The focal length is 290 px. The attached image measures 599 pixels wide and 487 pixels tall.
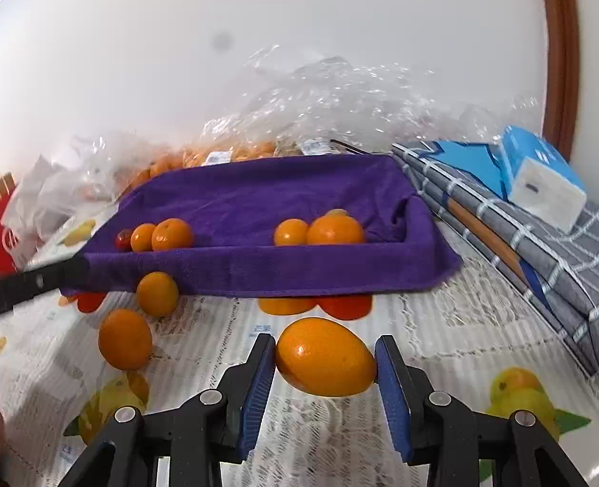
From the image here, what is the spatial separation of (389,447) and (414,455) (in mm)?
76

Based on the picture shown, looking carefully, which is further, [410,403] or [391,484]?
[391,484]

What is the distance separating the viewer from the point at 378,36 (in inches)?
16.13

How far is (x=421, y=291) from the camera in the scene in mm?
200

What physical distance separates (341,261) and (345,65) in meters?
0.410

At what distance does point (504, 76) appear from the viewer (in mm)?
398

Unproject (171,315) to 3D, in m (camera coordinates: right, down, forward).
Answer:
(-0.103, 0.055, 0.211)

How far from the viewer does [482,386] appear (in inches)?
5.06

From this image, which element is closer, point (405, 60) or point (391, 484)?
point (391, 484)

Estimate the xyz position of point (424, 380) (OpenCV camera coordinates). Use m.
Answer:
(0.039, 0.043, 0.079)

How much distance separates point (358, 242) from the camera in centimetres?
20.7

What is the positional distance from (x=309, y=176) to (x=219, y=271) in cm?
20.6

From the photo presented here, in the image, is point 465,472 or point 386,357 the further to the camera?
point 386,357

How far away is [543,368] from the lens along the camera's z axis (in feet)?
0.408

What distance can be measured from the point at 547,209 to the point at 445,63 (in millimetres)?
353

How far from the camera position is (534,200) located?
22.7 cm

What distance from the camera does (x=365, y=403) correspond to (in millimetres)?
136

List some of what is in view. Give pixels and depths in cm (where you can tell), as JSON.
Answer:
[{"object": "purple towel tray", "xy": [272, 271], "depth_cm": 20.5}, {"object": "folded grey checked cloth", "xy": [572, 257]}, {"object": "tablecloth", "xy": [486, 324], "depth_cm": 16.4}, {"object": "blue tissue pack", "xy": [541, 178], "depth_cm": 21.2}]
